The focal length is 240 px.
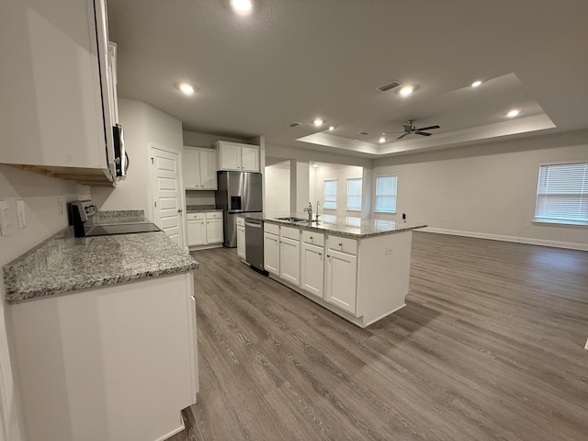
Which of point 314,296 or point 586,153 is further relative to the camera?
point 586,153

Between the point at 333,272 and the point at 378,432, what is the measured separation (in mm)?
1335

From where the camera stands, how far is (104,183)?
2.62 m

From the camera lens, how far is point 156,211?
3.97 metres

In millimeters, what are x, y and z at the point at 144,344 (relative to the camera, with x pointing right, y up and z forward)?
(-706, -589, 1141)

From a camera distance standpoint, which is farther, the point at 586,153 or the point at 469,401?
the point at 586,153

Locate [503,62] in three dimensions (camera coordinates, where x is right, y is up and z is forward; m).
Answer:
(2.17, 1.64, 2.50)

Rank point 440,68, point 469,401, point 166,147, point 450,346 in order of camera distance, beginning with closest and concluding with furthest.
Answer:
point 469,401, point 450,346, point 440,68, point 166,147

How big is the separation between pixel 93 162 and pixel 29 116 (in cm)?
22

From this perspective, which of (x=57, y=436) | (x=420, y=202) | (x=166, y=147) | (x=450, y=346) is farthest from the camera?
(x=420, y=202)

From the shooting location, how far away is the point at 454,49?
7.50 feet

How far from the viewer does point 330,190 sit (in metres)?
11.2

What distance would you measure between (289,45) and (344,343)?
2741 mm

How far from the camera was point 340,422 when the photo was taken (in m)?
1.35

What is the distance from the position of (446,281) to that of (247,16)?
3935mm

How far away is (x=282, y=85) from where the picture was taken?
3107mm

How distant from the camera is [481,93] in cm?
381

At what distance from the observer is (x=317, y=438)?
1.26 meters

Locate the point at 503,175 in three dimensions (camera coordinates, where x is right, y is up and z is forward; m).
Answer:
(5.48, 1.19, 6.29)

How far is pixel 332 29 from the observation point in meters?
2.04

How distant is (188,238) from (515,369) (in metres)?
5.22

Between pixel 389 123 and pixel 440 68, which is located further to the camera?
pixel 389 123

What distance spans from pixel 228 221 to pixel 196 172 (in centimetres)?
128
